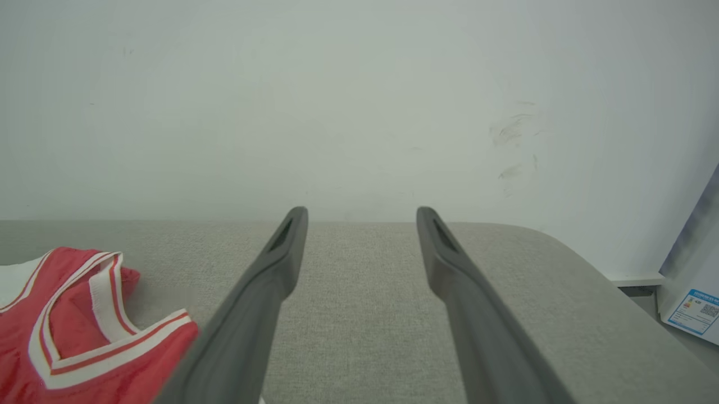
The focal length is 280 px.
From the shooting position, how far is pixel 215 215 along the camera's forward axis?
61.9cm

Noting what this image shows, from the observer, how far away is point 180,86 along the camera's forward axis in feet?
1.67

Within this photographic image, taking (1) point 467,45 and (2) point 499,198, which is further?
(2) point 499,198

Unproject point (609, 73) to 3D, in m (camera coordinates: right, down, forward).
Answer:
(0.486, -0.243, 0.503)

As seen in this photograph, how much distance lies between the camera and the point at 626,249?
0.67m

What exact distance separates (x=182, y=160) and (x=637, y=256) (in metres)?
1.13

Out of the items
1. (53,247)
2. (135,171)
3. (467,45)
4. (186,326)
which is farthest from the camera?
(135,171)

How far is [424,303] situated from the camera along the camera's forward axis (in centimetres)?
26.9

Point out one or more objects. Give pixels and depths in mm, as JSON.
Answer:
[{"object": "garment", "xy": [67, 331], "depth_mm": 183}, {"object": "white wall", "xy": [337, 100], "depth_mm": 521}]

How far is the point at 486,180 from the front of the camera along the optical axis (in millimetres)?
591

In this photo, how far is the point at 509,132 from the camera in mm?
549

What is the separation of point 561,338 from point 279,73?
55.3 centimetres

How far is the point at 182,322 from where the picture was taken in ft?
0.67

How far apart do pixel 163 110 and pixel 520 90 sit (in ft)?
2.28

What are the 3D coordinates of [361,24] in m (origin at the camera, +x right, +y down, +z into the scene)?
(0.006, -0.305, 0.470)

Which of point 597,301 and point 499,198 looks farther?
point 499,198

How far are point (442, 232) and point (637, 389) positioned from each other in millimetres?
260

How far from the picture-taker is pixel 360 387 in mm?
194
